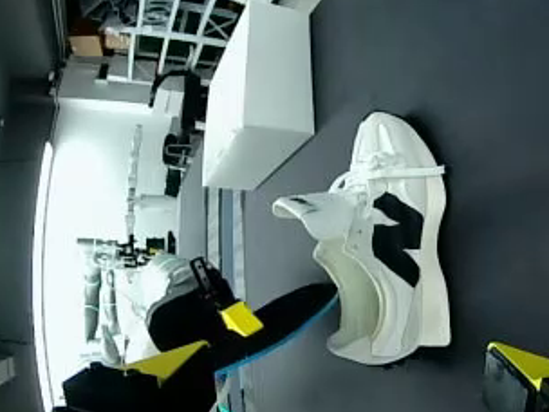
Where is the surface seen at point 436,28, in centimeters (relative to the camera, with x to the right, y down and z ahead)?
(18.9, -22.2, 39.8)

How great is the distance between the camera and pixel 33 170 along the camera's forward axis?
4329 mm

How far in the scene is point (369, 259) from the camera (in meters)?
0.350

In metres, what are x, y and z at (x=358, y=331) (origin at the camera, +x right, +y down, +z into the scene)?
(0.082, 0.127, 0.362)

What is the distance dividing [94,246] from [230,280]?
0.848 m

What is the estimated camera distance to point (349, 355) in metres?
0.344

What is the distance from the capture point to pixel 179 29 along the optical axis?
161.89 inches

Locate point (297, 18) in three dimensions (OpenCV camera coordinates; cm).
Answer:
(3.4, -40.5, 75.3)

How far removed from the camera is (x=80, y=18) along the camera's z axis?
4130 millimetres

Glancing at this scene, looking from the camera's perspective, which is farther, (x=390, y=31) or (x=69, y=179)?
(x=69, y=179)

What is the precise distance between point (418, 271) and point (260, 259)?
2.016ft

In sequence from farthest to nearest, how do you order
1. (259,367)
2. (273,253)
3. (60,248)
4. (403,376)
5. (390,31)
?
(60,248)
(259,367)
(273,253)
(390,31)
(403,376)

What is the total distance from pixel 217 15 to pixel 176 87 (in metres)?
1.106

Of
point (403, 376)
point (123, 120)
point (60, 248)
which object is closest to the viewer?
point (403, 376)

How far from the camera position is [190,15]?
4171 mm

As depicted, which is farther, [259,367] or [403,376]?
[259,367]

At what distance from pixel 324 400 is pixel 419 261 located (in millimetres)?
383

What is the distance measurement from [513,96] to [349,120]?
30.7 cm

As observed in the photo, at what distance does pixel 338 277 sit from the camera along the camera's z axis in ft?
1.339

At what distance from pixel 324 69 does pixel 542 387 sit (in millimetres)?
689

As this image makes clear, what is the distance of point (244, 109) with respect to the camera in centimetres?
64.9

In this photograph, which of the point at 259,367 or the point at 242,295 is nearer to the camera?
the point at 259,367

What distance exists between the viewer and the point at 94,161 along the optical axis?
15.152 ft
